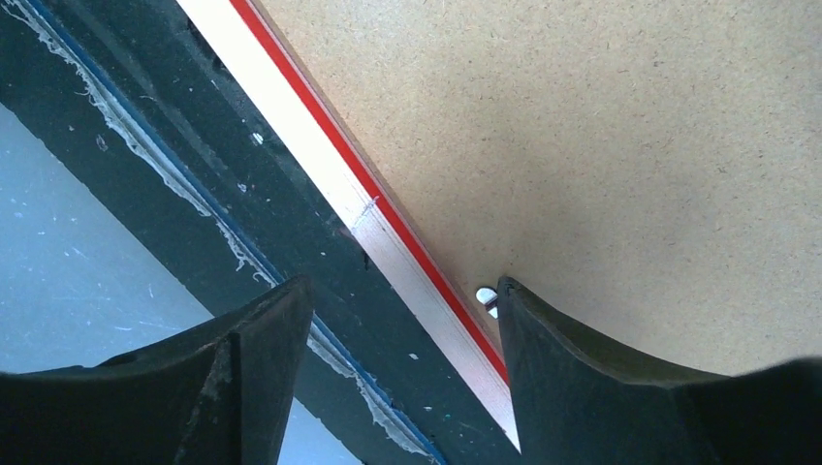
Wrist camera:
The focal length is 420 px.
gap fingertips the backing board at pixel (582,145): 74 mm
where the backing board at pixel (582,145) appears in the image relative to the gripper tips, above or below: above
